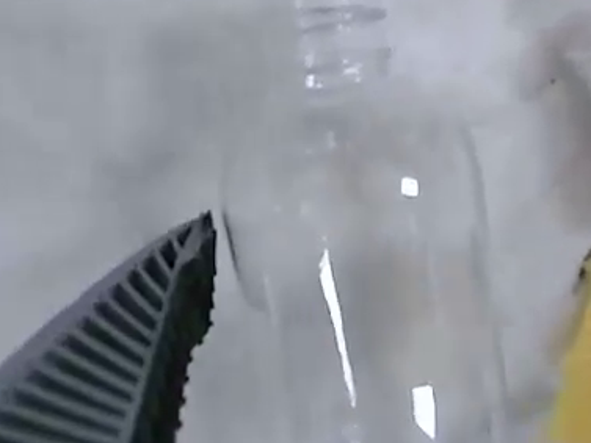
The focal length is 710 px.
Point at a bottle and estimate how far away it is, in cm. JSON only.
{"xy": [353, 201], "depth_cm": 14.7}
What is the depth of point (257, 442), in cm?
15.0
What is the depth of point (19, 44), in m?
0.133
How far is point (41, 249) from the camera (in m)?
0.138
